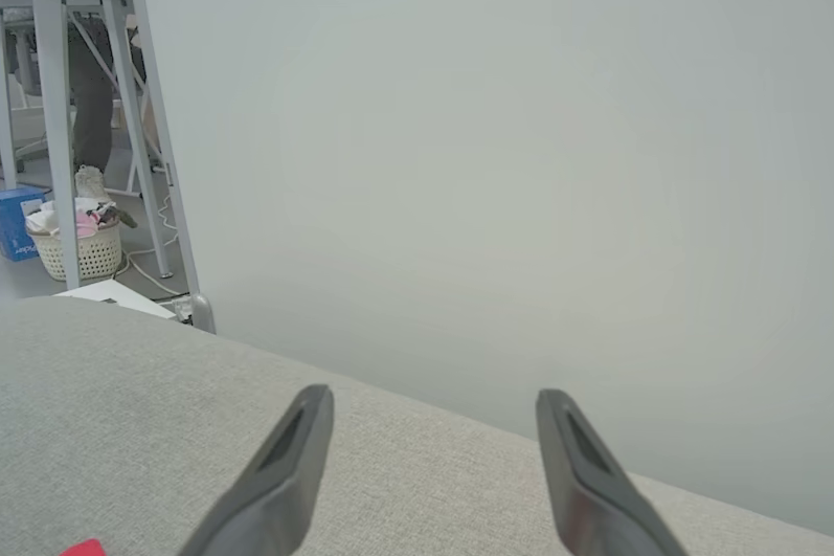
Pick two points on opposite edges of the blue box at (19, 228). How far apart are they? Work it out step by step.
True size: about 22.0 cm
Opposite edges: (13, 189), (24, 257)
Size in the image = sqrt((24 - 13)^2 + (257 - 189)^2) = 69 px
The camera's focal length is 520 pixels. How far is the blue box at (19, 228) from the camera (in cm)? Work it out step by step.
Distance = focal length * true size / size in the image = 520 * 22.0 / 69 = 165.8 cm
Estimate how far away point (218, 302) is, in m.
0.873
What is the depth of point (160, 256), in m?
1.555
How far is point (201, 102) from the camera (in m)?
0.685
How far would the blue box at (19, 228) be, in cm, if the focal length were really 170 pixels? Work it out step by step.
Distance = focal length * true size / size in the image = 170 * 22.0 / 69 = 54.2 cm
